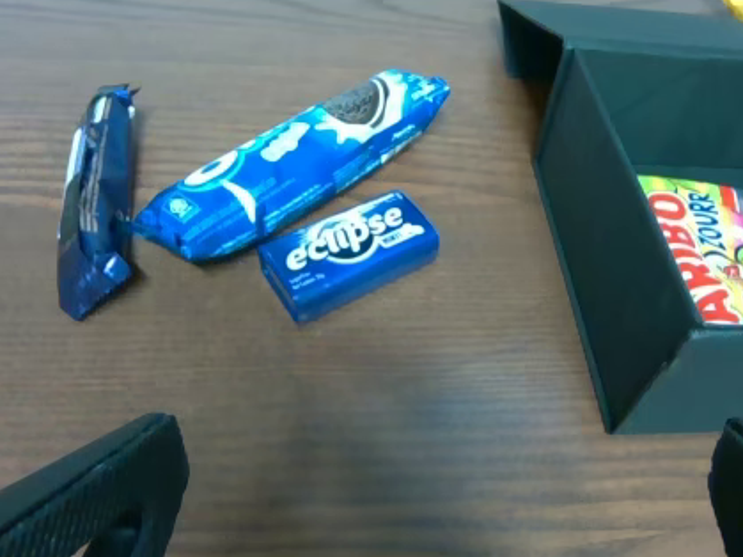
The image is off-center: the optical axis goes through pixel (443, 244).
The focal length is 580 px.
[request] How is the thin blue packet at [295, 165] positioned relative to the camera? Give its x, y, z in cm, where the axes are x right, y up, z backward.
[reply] -7.2, 3.8, -27.9
